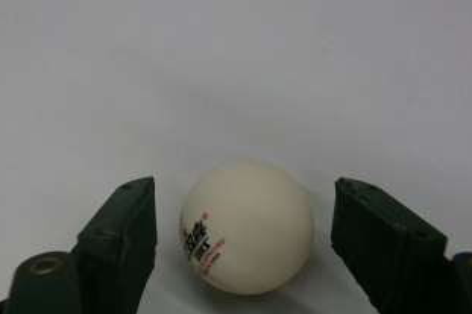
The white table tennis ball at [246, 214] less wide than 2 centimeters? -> no
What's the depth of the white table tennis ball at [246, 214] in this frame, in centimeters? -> Depth: 8.2 centimeters.
